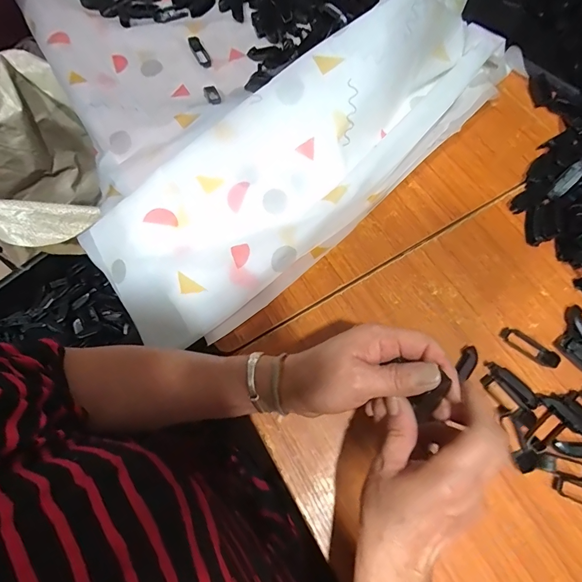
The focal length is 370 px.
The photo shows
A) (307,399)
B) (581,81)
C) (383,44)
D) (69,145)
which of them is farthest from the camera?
(69,145)

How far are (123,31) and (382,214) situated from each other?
1.592ft

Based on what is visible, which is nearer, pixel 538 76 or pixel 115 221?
pixel 115 221

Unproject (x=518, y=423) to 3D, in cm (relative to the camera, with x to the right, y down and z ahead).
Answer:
(22.2, 12.9, 35.9)

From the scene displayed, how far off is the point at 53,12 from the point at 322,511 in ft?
2.56

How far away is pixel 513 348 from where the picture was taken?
38.7 cm

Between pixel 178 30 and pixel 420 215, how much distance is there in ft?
1.50

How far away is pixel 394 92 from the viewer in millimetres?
451

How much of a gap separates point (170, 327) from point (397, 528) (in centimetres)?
28.5

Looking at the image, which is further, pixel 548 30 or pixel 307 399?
pixel 548 30

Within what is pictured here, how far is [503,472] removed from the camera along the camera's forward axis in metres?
0.35

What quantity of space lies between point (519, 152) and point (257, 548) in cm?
52.9

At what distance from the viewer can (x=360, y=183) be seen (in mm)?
414

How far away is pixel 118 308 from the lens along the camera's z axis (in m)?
0.83

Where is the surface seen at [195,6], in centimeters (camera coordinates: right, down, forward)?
(-14.8, -44.0, 56.8)

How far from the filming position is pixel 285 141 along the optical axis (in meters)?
0.43

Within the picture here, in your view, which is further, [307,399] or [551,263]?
[551,263]

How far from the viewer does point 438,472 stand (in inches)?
9.52

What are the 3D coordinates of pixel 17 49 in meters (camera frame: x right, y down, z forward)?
(-0.458, -0.404, 0.616)

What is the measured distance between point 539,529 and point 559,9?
2.066 feet

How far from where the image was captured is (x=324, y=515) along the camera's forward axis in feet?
1.12

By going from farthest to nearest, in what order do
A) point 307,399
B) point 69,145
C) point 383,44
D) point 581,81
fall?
point 69,145 → point 581,81 → point 383,44 → point 307,399

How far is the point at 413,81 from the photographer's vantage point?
46.4cm
